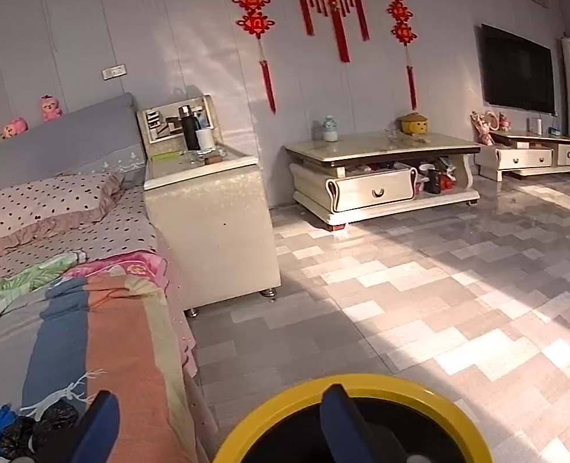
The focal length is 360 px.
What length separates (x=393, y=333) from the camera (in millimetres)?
1228

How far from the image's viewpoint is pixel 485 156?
3.00 metres

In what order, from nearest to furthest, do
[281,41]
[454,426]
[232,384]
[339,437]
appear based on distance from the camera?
1. [339,437]
2. [454,426]
3. [232,384]
4. [281,41]

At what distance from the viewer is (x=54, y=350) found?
506 millimetres

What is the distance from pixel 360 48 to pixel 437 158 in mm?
1014

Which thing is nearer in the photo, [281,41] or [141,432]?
[141,432]

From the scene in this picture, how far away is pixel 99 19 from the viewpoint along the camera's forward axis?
72.82 inches

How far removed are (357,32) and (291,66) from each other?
0.66m

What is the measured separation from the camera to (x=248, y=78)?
232.8 centimetres

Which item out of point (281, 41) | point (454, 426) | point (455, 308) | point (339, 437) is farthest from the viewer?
point (281, 41)

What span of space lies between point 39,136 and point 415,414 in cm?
233.5

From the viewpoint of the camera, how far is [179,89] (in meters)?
2.20

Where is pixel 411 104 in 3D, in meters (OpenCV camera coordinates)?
(1.105, -1.109, 2.784)

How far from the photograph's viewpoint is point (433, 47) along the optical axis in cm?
268.0

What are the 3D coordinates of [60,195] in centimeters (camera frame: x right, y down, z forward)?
(-109.6, -23.1, 152.0)

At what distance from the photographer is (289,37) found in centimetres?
231.5

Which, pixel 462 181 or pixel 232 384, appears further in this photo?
pixel 462 181

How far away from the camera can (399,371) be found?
3.445 feet

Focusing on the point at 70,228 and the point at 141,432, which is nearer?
the point at 141,432

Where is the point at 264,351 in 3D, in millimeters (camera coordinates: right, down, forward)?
(-67, 424, 1210)

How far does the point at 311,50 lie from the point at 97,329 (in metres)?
2.46

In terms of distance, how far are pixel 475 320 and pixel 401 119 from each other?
194.3cm

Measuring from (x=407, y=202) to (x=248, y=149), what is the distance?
1.13 metres
